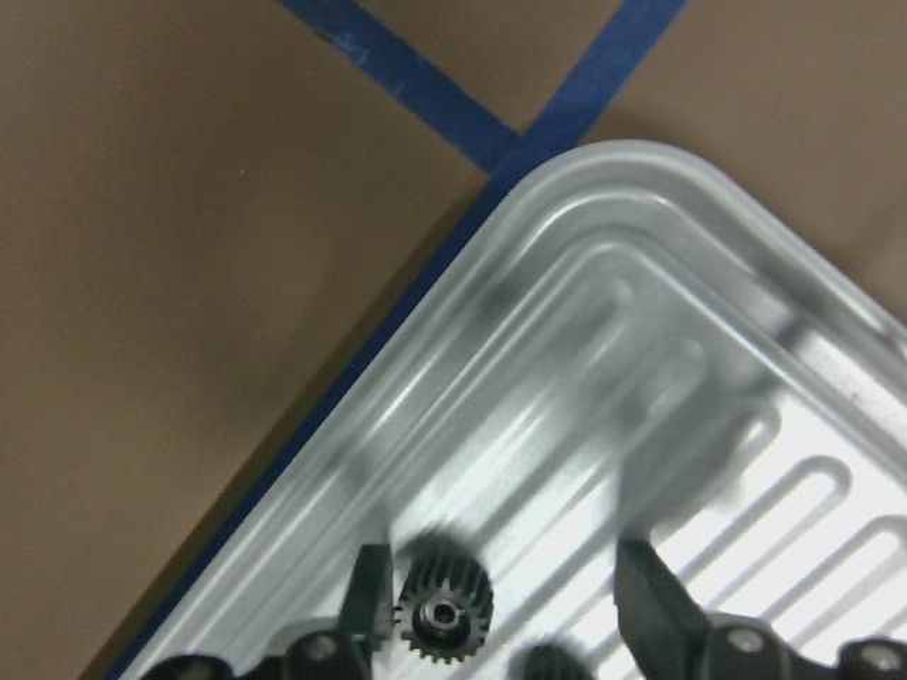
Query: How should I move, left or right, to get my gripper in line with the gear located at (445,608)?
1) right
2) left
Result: 2) left
